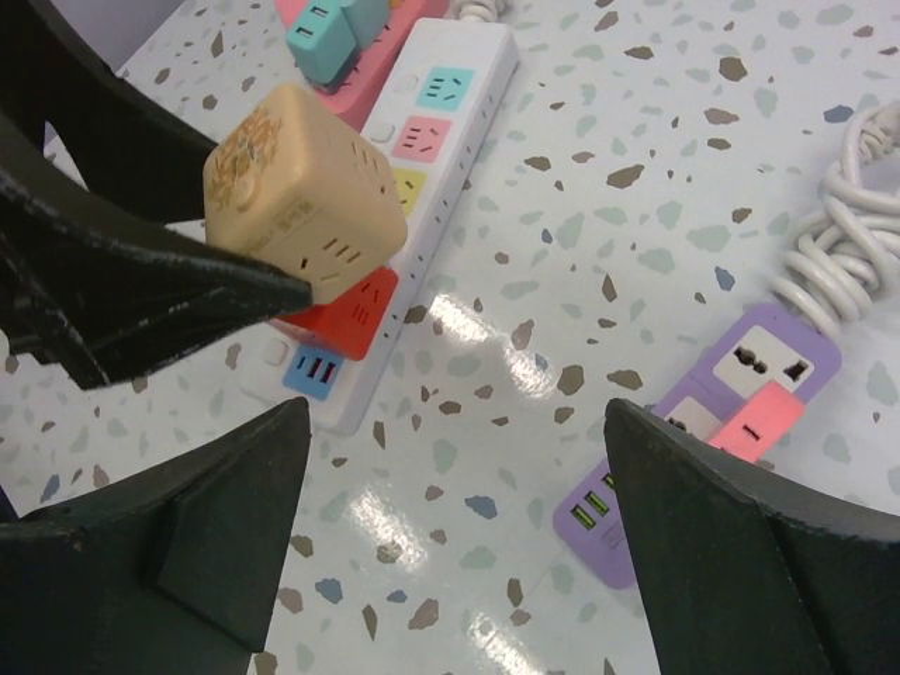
1. Would the hand remain short of the beige cube adapter at (301, 197) following a 3 cm forward move along its axis?
yes
2. Do you know how far the fingertips are from the plug at (324, 45) in centimetres?
32.1
3. Looking at the image, does the white power strip at (436, 108) sit to the right of the end effector?
no
4. In the left-right direction, how far is the beige cube adapter at (301, 197) from the fingers in centimetres? Positive means right.
-5.2
5. how far forward must the claw go to be level with the white power strip at (436, 108)
Report lengths in centimetres.
28.0
